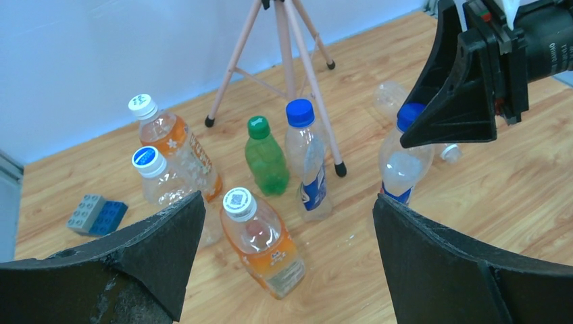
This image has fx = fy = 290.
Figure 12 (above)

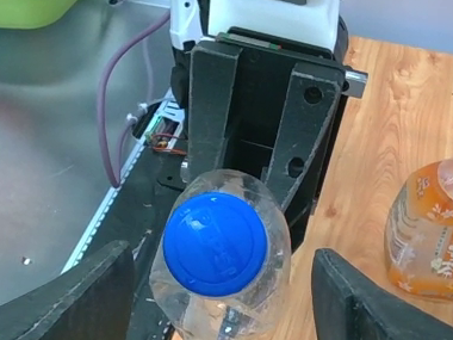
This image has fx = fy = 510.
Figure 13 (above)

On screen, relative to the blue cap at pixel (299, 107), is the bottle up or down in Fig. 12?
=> Down.
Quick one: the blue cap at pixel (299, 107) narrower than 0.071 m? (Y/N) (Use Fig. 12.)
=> Y.
